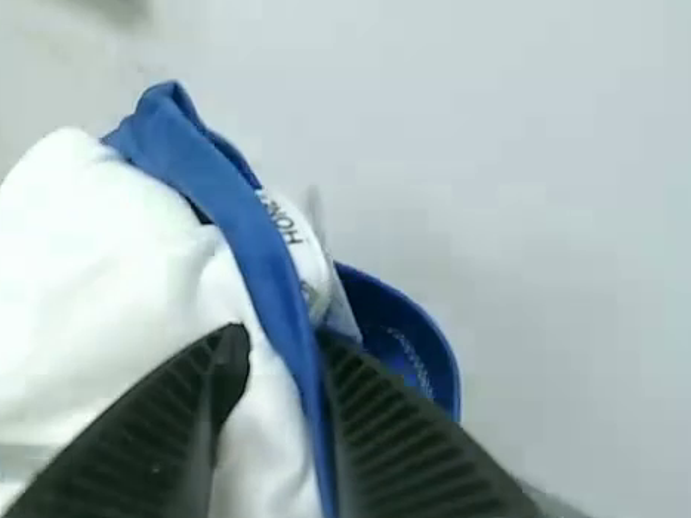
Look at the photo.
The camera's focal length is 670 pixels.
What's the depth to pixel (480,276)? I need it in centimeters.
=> 47.4 centimetres
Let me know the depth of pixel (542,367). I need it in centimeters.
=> 49.2 centimetres
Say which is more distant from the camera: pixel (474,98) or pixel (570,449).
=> pixel (570,449)
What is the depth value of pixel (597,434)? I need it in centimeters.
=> 50.2 centimetres
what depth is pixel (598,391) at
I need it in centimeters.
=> 48.6 centimetres
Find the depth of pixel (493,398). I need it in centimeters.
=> 52.1 centimetres
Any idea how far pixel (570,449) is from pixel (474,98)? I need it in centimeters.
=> 27.5 centimetres
